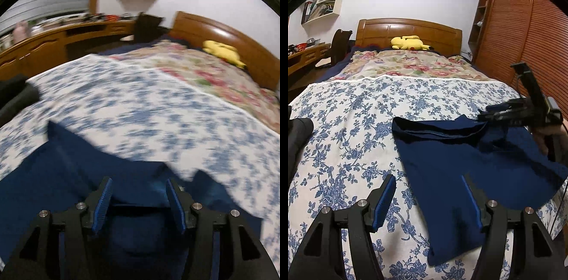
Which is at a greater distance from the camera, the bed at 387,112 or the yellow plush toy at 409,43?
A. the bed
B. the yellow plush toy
B.
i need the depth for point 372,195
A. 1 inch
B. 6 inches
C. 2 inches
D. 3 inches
D.
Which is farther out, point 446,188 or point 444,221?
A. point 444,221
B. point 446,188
B.
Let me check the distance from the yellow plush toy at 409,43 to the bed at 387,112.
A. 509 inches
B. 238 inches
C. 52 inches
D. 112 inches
C.
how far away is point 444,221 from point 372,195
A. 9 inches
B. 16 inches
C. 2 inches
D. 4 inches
D.
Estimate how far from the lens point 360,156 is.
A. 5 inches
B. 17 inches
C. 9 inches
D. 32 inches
C.
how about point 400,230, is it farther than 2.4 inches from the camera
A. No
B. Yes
B.
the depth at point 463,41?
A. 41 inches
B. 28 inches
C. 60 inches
C.
